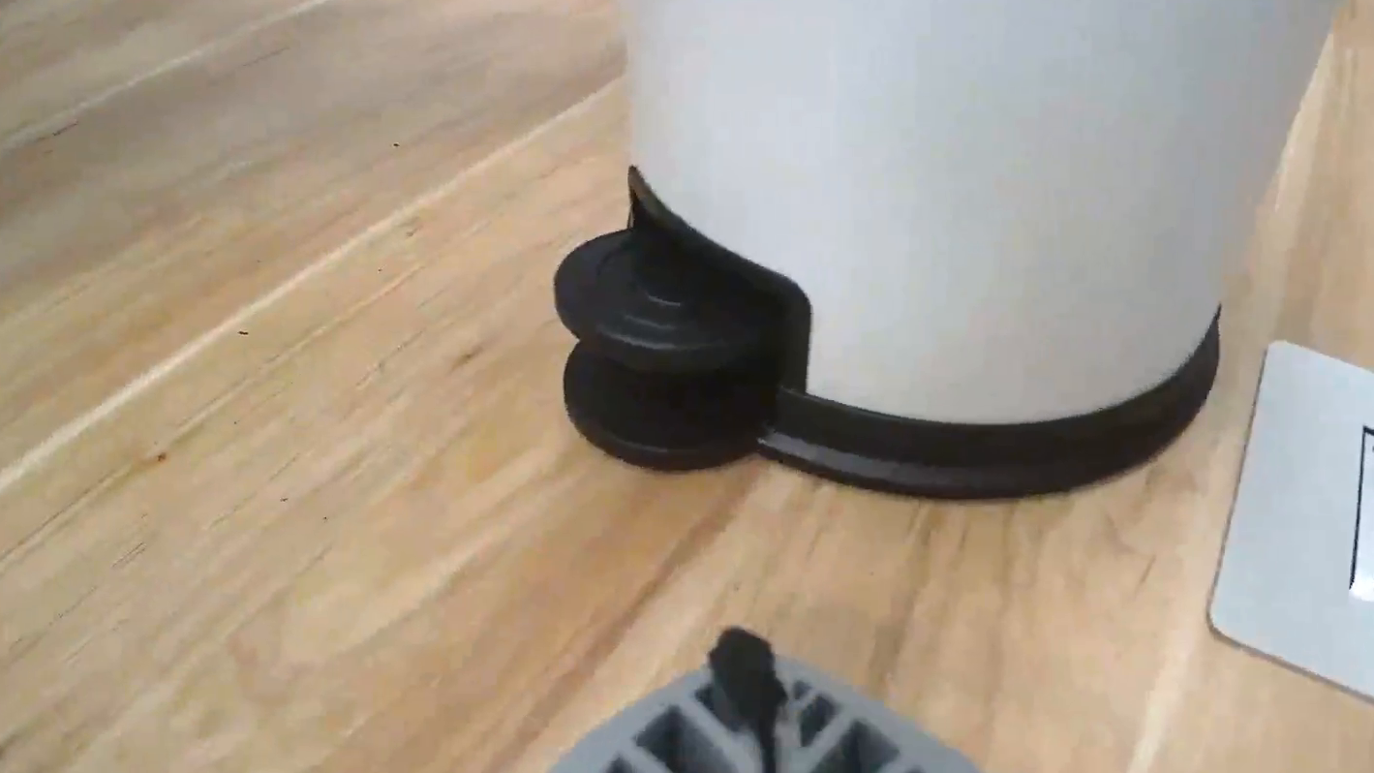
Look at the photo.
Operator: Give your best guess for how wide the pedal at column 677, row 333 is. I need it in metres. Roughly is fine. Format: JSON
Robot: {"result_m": 0.06}
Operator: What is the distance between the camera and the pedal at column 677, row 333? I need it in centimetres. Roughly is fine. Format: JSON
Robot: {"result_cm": 21}
